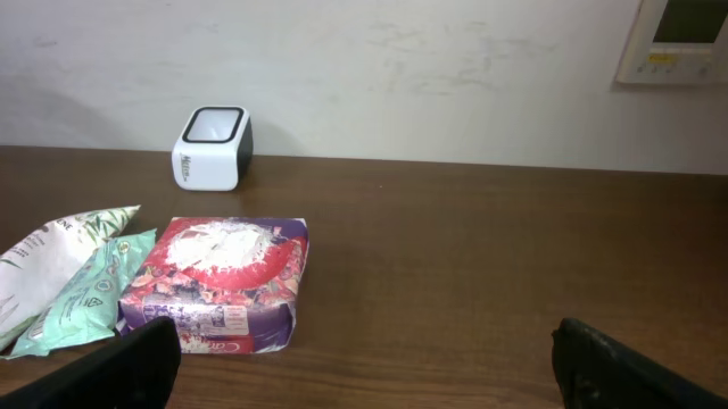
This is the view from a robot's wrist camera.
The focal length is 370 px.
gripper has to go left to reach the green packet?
yes
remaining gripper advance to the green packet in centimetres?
around 13.8 centimeters
